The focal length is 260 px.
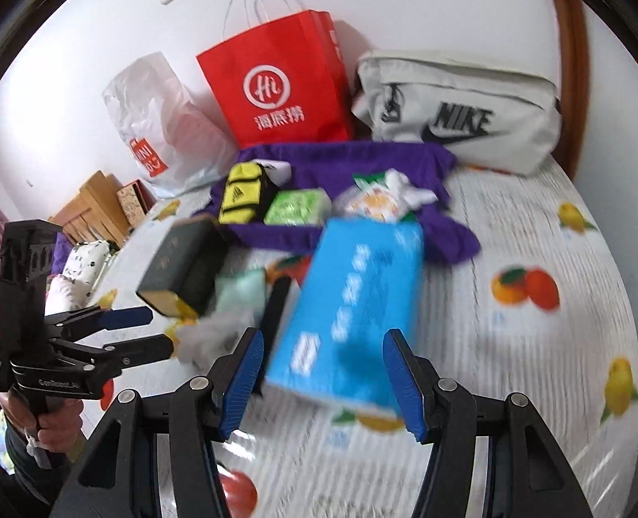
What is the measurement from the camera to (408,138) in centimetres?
35.6

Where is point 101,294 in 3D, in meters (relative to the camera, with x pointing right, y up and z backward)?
(-0.446, -0.067, -0.386)

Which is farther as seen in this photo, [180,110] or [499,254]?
[180,110]

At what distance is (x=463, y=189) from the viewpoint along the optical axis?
1.009 ft

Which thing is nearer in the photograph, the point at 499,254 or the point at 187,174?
the point at 499,254

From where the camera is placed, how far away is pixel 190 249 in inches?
10.73

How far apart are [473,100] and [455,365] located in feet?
1.140

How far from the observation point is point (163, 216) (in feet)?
1.623

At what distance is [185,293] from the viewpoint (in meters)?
0.252

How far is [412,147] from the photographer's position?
0.348 meters

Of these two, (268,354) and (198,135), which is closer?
(268,354)

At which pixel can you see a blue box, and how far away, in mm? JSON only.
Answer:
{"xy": [356, 310], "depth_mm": 170}

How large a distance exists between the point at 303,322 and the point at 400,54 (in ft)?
1.290

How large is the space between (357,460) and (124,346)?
0.603 ft

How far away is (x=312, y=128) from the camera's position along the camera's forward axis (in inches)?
16.55

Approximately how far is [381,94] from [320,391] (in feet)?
1.351

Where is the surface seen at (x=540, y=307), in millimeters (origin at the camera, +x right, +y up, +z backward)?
(213, -45, -177)

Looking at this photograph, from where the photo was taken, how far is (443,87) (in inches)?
11.15
